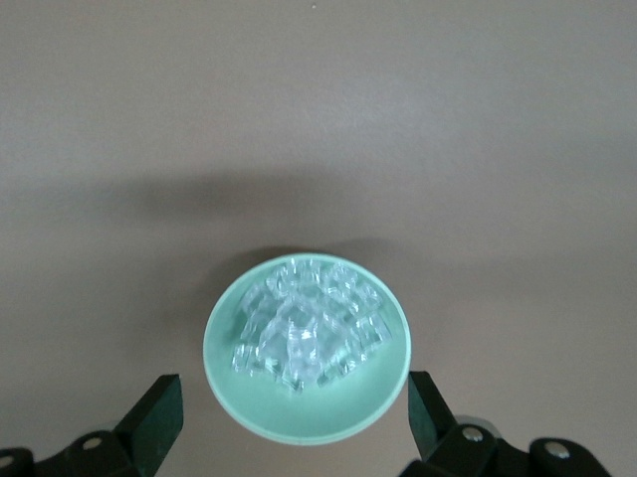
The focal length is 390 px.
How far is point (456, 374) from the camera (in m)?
0.31
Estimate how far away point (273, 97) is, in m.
0.27
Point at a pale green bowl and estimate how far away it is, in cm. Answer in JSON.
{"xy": [325, 414], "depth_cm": 27.4}
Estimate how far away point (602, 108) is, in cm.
27.3
